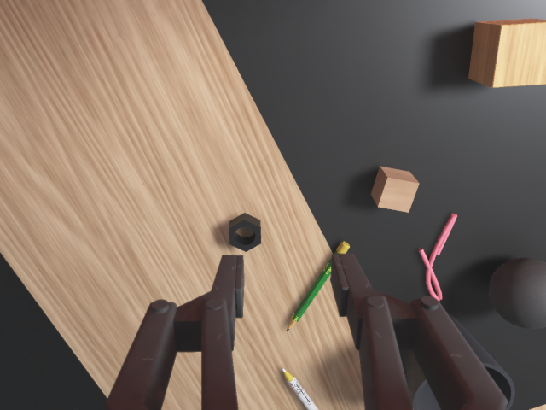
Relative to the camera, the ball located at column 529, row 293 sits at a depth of 35.0 cm.
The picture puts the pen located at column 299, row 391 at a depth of 44.4 cm.
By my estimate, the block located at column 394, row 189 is 34.0 cm from the camera.
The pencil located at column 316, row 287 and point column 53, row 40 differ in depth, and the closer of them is point column 53, row 40.
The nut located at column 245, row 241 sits 37.5 cm from the camera.
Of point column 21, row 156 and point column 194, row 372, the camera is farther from point column 194, row 372.
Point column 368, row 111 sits 34.0 cm from the camera.
